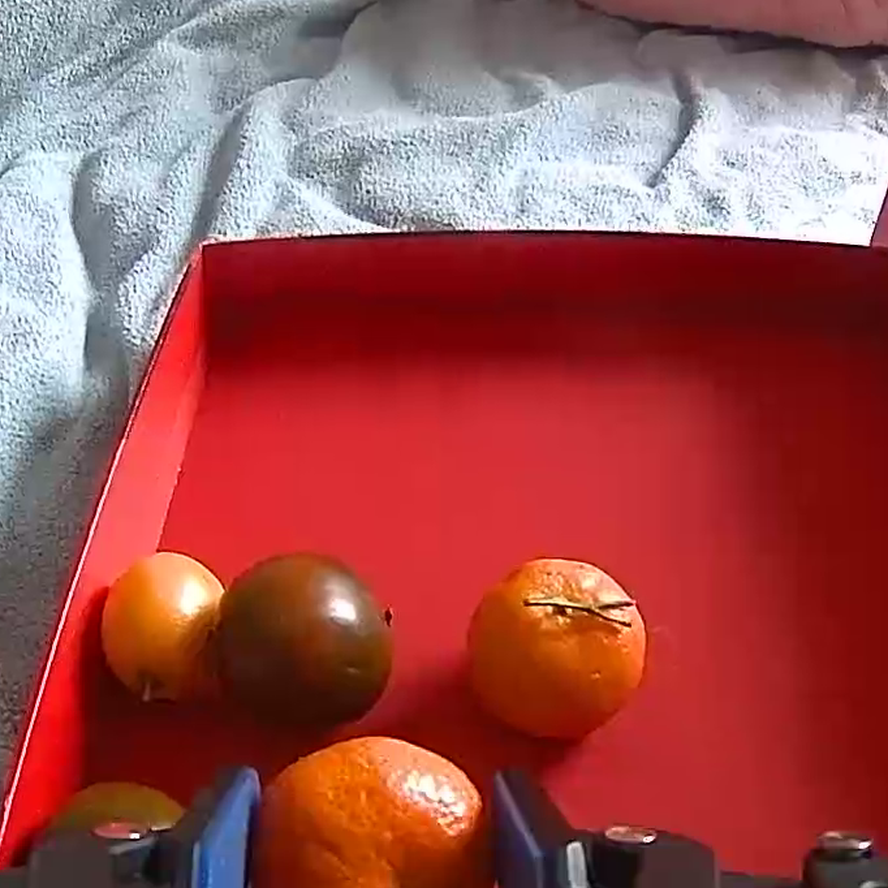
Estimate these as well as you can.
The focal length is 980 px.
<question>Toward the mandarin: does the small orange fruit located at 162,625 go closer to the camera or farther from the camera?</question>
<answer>closer</answer>
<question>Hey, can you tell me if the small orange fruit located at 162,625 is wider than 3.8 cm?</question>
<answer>No.</answer>
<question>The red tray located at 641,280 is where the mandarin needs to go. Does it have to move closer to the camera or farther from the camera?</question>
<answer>farther</answer>
